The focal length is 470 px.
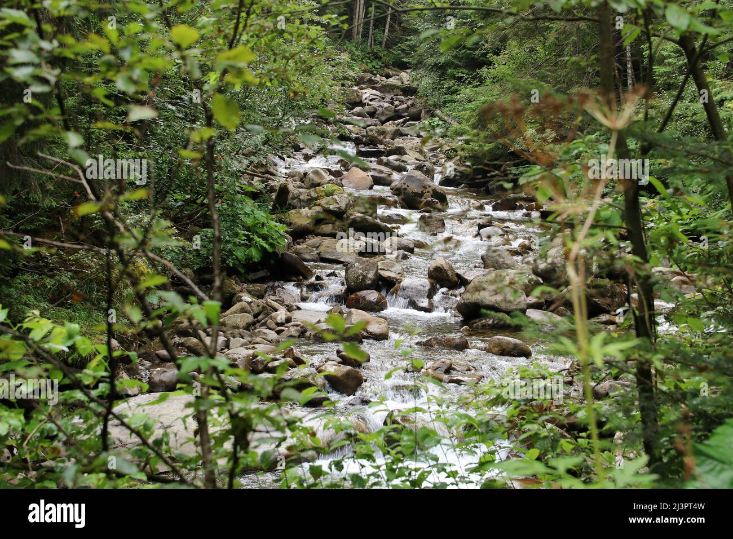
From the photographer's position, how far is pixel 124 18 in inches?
289

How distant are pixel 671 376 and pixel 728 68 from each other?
34.6 feet

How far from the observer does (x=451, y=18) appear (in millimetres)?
7125

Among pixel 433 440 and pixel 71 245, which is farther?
pixel 433 440

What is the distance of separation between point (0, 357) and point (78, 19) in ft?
19.7

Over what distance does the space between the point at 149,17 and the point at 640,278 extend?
2.09 m

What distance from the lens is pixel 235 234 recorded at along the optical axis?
403 inches

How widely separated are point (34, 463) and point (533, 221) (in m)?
3.93

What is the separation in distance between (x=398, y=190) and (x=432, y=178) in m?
3.68

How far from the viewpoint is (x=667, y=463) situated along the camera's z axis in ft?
5.78

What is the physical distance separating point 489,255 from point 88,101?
8.70 meters

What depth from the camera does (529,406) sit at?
3312 millimetres

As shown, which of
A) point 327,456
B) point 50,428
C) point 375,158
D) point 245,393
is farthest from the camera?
point 375,158

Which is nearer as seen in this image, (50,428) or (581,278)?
(581,278)

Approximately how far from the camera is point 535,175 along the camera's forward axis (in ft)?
6.37

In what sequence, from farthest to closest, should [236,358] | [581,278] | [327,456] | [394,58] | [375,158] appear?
[394,58]
[375,158]
[236,358]
[327,456]
[581,278]

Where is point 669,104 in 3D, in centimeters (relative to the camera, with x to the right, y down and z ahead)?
(554, -303, 868)

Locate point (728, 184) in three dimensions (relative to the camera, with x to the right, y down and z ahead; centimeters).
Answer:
(205, -48, 269)

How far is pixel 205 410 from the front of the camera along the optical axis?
1.56 metres

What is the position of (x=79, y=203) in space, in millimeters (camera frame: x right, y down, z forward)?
(-4056, -935, 6691)

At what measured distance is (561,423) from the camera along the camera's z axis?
4789 millimetres

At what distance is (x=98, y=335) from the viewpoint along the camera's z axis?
5906mm

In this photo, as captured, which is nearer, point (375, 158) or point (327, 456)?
point (327, 456)
